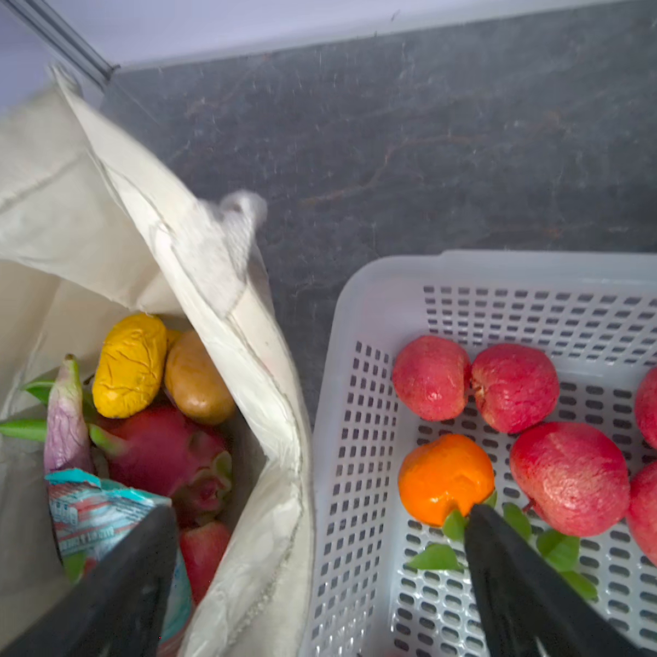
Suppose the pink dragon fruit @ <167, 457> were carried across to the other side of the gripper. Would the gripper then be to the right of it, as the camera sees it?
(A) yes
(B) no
(B) no
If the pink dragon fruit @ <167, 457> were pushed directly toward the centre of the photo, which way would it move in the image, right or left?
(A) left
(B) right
(B) right
